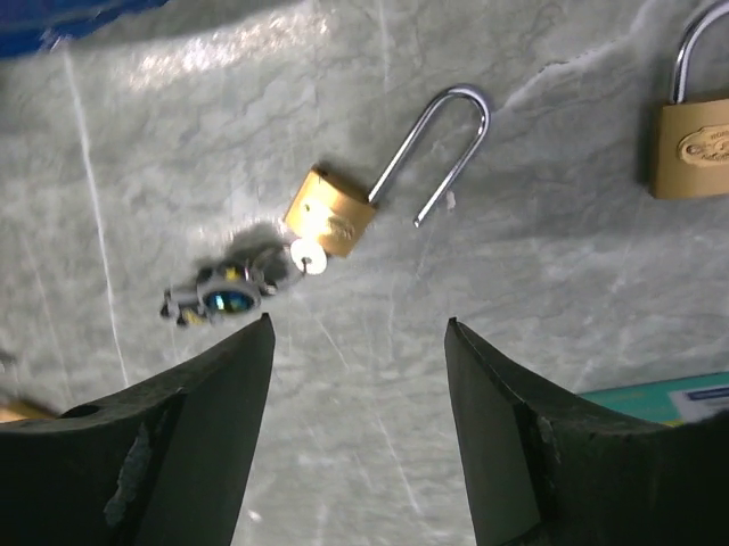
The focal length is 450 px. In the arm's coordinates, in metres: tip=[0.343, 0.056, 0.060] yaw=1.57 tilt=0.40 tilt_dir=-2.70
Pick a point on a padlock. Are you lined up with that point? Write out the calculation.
Padlock: at (330, 213)
Where the gripper would land: (381, 258)
Offset right in the picture ≈ -0.017 m
Offset up in the picture ≈ 0.024 m
Picture right, in the arm's axes = (cos(yaw), sin(yaw)) = (cos(1.57), sin(1.57)) = (0.001, 1.000)
Picture up, in the arm's axes = (-sin(yaw), cos(yaw)) = (-1.000, 0.001)
Move = offset right × picture right + offset up × picture up = -0.017 × (0.001, 1.000) + 0.024 × (-1.000, 0.001) = (-0.024, -0.017) m
Target = tip + move = (0.343, 0.056) + (-0.024, -0.017) = (0.319, 0.039) m
Distance to move = √((-0.024)² + (-0.017)²) = 0.029 m
Lined up (within 0.02 m)? 0.029 ≥ 0.02, so no
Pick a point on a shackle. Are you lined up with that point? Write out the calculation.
Shackle: at (467, 91)
Where the gripper would land: (381, 258)
Offset right in the picture ≈ 0.030 m
Offset up in the picture ≈ 0.068 m
Picture right, in the arm's axes = (cos(yaw), sin(yaw)) = (cos(1.57), sin(1.57)) = (0.001, 1.000)
Picture up, in the arm's axes = (-sin(yaw), cos(yaw)) = (-1.000, 0.001)
Move = offset right × picture right + offset up × picture up = 0.030 × (0.001, 1.000) + 0.068 × (-1.000, 0.001) = (-0.068, 0.030) m
Target = tip + move = (0.343, 0.056) + (-0.068, 0.030) = (0.275, 0.086) m
Distance to move = √((-0.068)² + 0.030²) = 0.074 m
Lined up (within 0.02 m)? 0.074 ≥ 0.02, so no
